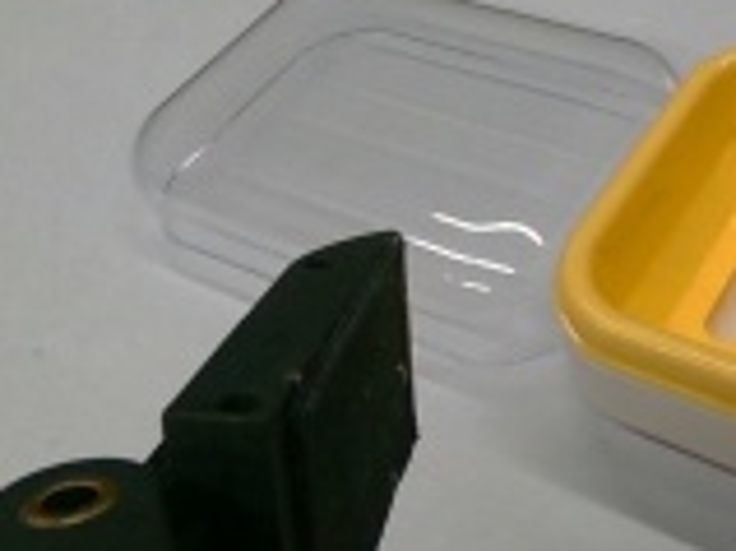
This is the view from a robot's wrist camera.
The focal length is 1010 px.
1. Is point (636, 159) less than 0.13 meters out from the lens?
no
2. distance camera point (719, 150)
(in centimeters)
22.1 centimeters
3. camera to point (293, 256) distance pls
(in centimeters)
26.6 centimeters
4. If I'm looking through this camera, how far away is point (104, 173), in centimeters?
30.9 centimeters
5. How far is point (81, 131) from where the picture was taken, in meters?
0.325 meters
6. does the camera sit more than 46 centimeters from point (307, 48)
no
